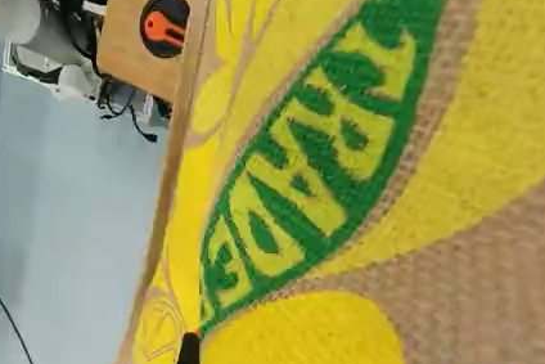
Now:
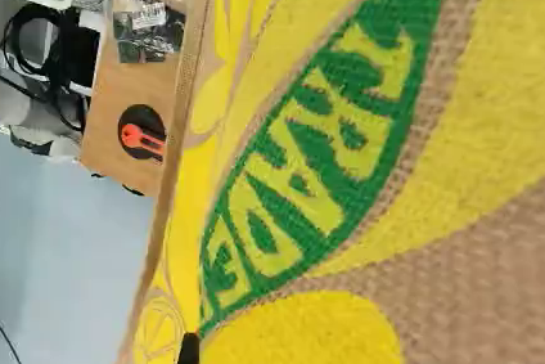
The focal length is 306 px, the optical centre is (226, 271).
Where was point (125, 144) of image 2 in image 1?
[147, 38]
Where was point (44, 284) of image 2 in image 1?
[47, 253]
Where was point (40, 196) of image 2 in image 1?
[44, 157]
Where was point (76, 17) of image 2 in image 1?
out of view
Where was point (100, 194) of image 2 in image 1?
[108, 154]
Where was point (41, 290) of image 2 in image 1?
[44, 258]
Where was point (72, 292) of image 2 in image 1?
[76, 260]
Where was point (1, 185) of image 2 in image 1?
[4, 147]
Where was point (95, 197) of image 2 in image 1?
[102, 157]
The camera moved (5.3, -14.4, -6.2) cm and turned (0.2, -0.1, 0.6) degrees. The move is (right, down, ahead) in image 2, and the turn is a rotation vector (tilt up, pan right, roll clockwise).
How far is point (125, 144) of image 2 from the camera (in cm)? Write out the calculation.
Same point in image 1: (147, 38)
Lens distortion: small
Without the rotation = (147, 38) rotated by (-0.2, 0.1, -0.6) degrees = (145, 41)
Parallax in y = 41 - 144 = -103 px
Pixels from centre = 41 - 271 = -230 px
Depth = (focal length * move down - pixels from centre * move ahead) / parallax = (306 * (-14.4) - (-230) * (-6.2)) / (-103) = (-4406.4 - 1426) / (-103) = -5832.4 / (-103) = 56.6 cm
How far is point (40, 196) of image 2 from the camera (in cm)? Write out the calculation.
Same point in image 1: (44, 157)
Lens distortion: small
Without the rotation = (44, 157) rotated by (-0.2, 0.1, -0.6) degrees = (44, 160)
Parallax in y = 160 - 196 = -36 px
Pixels from centre = 160 - 271 = -111 px
Depth = (focal length * move down - pixels from centre * move ahead) / parallax = (306 * (-14.4) - (-111) * (-6.2)) / (-36) = (-4406.4 - 688.2) / (-36) = -5094.6 / (-36) = 141.5 cm
